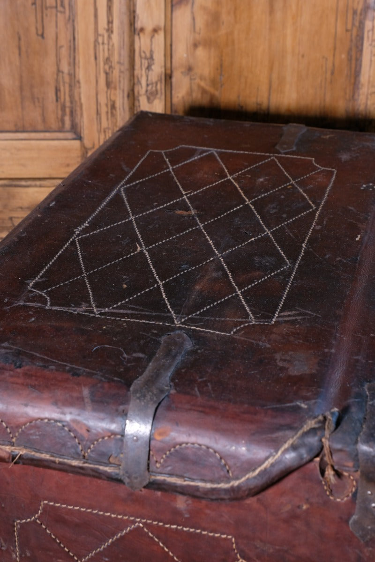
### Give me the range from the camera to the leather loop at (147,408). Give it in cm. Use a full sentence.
The leather loop at (147,408) is at a depth of 103.0 centimeters.

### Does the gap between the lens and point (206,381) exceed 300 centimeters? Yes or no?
No.

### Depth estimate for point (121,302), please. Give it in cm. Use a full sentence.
The distance from the camera to point (121,302) is 119.9 centimeters.

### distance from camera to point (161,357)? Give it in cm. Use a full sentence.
In camera coordinates, point (161,357) has a depth of 109.1 centimeters.

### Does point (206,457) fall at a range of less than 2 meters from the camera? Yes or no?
Yes.

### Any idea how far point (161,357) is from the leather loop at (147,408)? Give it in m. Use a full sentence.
The 3D distance between point (161,357) and the leather loop at (147,408) comes to 0.078 meters.

